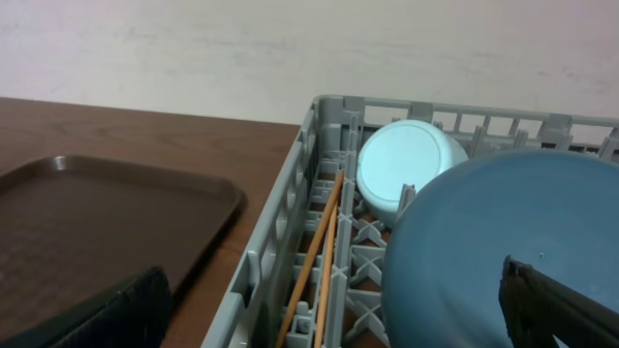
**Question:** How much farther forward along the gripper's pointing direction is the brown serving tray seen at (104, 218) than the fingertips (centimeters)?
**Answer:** 24.1 centimeters

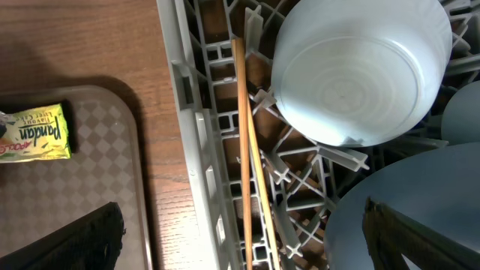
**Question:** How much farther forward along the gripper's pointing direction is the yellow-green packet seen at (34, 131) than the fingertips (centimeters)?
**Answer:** 15.0 centimeters

